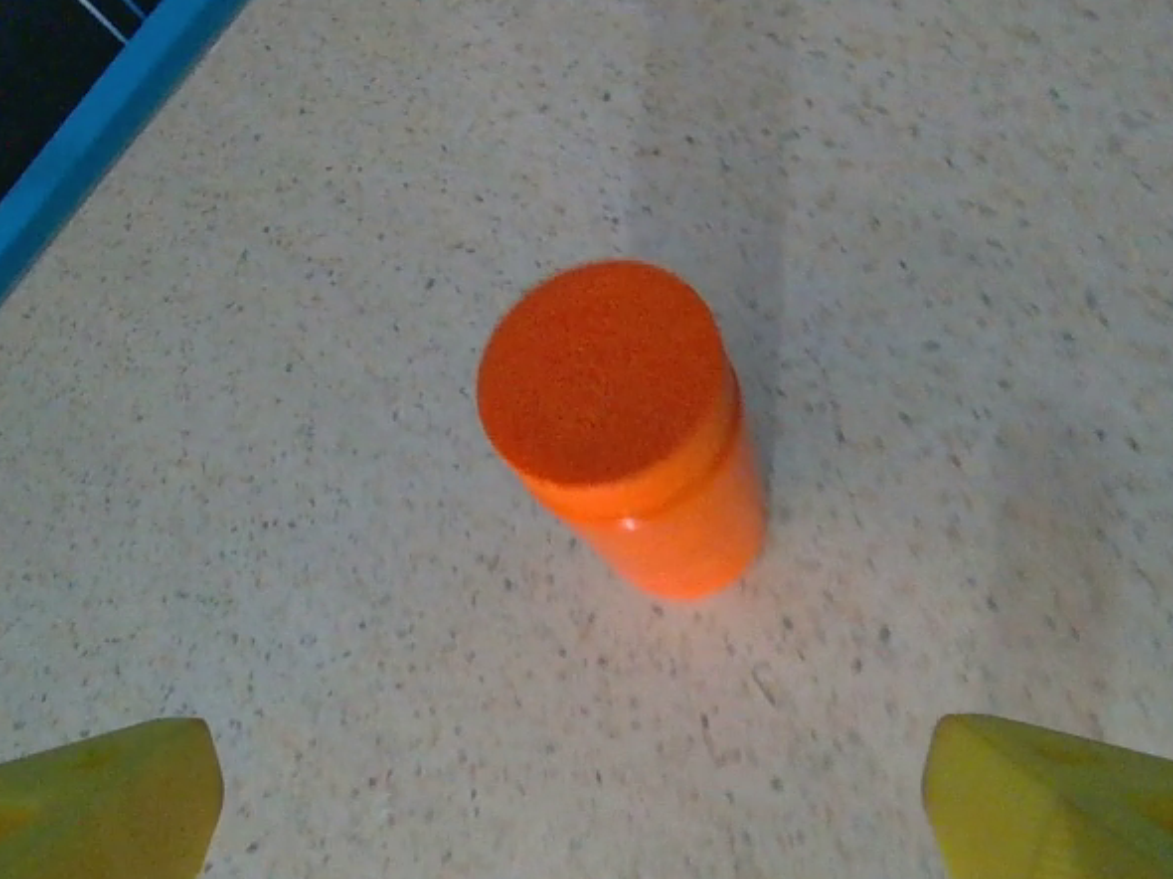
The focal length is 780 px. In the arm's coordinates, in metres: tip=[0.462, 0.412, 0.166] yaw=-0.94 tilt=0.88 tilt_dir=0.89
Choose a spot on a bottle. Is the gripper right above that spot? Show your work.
Bottle: pixel (627, 432)
Where the gripper would land: (719, 770)
Offset right in the image ~ 0.001 m
Offset up in the image ~ 0.059 m
Image right, in the arm's axes = (cos(yaw), sin(yaw)) = (cos(-0.94), sin(-0.94)) = (0.590, -0.808)
Image up, in the arm's axes = (-sin(yaw), cos(yaw)) = (0.808, 0.590)
Move = offset right * image right + offset up * image up = 0.001 * (0.590, -0.808) + 0.059 * (0.808, 0.590) = (0.048, 0.034) m
New position = tip + move = (0.462, 0.412) + (0.048, 0.034) = (0.510, 0.446) m
Distance to move = sqrt(0.048**2 + 0.034**2) = 0.059 m
Lined up (within 0.02 m)? 0.059 >= 0.02, so no
